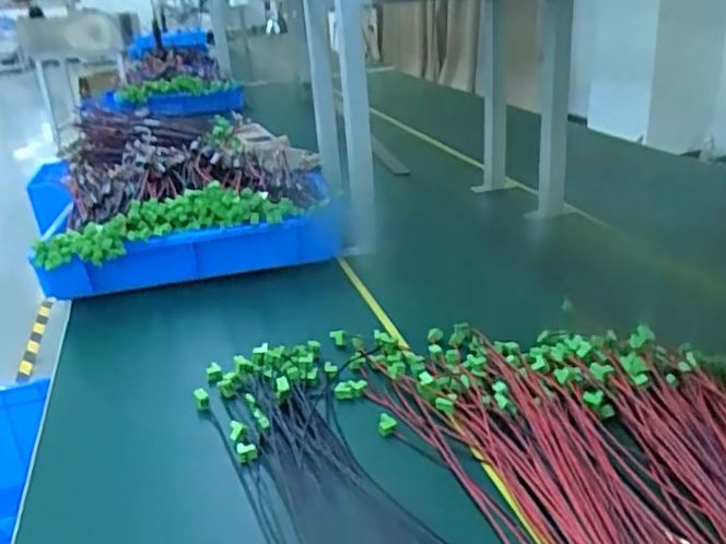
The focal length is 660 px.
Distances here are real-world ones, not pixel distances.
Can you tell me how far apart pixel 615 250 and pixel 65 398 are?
107.1cm

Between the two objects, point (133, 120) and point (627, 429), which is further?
point (133, 120)

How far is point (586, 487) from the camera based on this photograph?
0.524 m

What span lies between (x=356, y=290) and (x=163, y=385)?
0.968 feet

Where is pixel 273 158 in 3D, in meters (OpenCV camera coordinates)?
(-0.181, -0.230, 1.336)

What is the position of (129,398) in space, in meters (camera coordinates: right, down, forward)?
(-0.293, 0.158, 0.824)

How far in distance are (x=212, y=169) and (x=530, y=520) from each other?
818mm

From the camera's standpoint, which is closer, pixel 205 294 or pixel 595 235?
pixel 205 294

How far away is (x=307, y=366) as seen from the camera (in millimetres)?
729

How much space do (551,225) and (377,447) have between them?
2.714ft

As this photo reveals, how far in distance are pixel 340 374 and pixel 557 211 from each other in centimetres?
71.9

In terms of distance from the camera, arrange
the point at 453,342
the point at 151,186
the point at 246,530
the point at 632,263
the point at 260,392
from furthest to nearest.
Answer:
the point at 632,263, the point at 151,186, the point at 453,342, the point at 260,392, the point at 246,530

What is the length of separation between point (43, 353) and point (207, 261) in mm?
1970

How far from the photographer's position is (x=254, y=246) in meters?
0.996

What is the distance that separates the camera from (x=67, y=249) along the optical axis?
90.5cm

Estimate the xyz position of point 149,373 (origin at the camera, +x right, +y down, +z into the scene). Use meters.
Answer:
(-0.283, 0.134, 0.870)

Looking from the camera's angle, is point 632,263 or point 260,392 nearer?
point 260,392

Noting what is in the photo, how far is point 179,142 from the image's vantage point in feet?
4.287

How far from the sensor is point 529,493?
0.538 meters

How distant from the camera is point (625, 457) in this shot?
567mm

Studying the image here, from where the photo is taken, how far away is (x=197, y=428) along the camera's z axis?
0.693 metres

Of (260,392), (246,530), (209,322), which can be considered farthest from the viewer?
(209,322)

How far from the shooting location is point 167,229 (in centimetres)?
98.2
